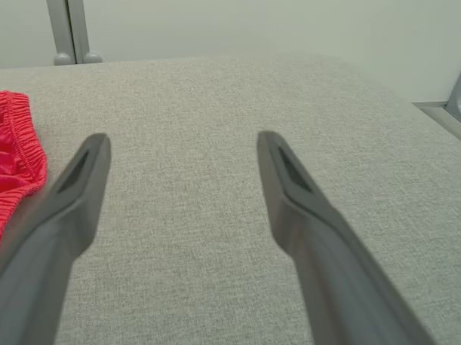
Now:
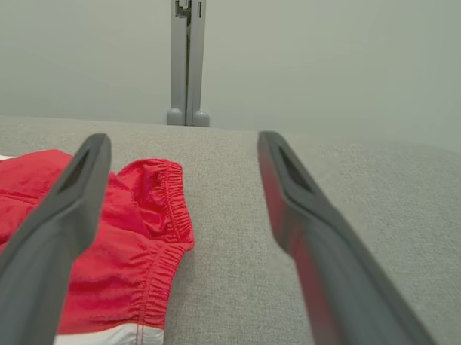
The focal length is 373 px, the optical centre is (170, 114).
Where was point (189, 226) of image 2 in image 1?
[41, 161]
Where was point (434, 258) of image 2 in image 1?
[312, 156]
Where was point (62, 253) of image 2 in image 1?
on the gripper
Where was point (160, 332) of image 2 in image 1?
out of view
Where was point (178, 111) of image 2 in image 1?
[66, 55]
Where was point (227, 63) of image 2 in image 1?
out of view
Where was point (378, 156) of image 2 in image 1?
[261, 67]
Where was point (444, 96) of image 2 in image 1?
[325, 8]
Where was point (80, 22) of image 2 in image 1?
out of view
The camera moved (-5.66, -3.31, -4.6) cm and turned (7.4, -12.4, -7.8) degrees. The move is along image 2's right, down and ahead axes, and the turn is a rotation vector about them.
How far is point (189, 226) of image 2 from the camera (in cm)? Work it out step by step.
Same point in image 1: (41, 161)
Lens distortion: small
Corrected for the turn = (41, 161) rotated by (-7.4, 12.4, 7.8) degrees = (116, 195)
Disparity in x = 116 - 189 = -73 px
Pixels from centre = 116 - 170 = -54 px
Depth = (focal length · move right - pixels from centre · move ahead) / disparity = (373 · (-5.66) - (-54) · (-4.6)) / (-73) = (-2111.18 - 248.4) / (-73) = -2359.58 / (-73) = 32.3 cm
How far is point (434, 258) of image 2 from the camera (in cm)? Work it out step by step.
Same point in image 1: (312, 156)
Lens distortion: too large to triangulate
Depth by eye ≈ 33.5 cm
